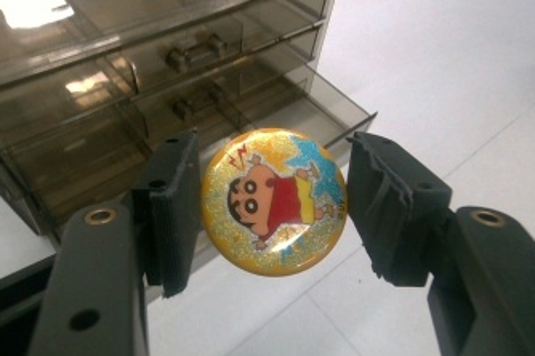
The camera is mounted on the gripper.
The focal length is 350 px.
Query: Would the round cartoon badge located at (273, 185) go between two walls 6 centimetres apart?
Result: yes
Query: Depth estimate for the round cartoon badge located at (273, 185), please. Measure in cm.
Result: About 10.5 centimetres from the camera.
